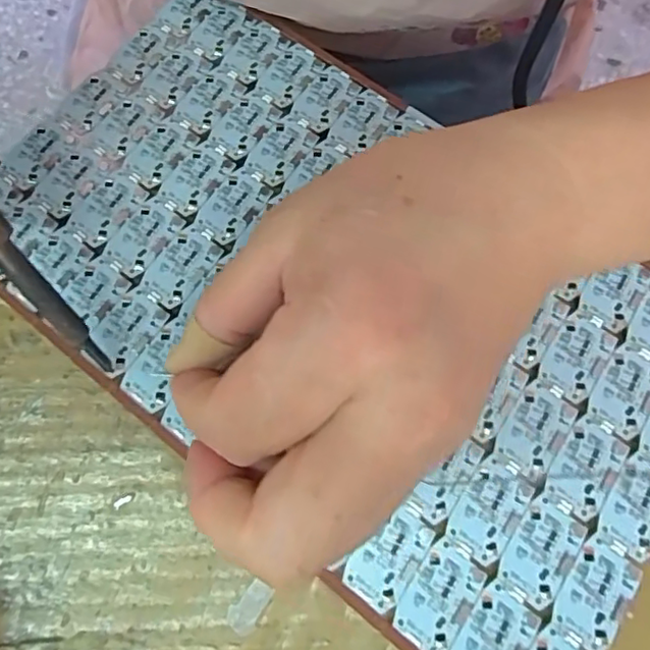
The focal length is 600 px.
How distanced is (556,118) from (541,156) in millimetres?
14

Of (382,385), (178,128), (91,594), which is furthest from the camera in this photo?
(178,128)

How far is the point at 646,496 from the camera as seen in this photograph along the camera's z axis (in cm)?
22.1

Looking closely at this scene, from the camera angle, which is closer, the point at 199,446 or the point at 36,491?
the point at 199,446

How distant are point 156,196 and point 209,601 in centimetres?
13.4

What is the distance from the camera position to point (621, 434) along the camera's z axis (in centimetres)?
22.5

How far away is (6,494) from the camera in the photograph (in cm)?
19.5

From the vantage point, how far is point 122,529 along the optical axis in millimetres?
200

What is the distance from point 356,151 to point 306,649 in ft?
0.545

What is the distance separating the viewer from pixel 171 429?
202mm

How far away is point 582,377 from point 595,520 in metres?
0.043

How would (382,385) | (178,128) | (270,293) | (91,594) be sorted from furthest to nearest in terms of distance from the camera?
(178,128)
(91,594)
(270,293)
(382,385)

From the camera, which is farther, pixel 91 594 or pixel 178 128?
pixel 178 128

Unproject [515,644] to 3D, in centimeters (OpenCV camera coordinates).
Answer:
(5.2, 8.9, 20.7)

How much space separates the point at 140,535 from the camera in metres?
0.200

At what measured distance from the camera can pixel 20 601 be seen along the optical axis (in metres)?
0.192

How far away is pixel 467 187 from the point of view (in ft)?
0.514

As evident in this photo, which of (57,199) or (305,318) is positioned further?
(57,199)

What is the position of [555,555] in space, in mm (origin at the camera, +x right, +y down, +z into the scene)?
(67, 66, 214)

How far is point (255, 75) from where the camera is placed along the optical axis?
23.2cm

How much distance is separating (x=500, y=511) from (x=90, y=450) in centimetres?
13.2

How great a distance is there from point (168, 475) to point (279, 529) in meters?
0.076

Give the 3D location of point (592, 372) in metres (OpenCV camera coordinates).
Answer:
(0.088, 0.013, 0.228)
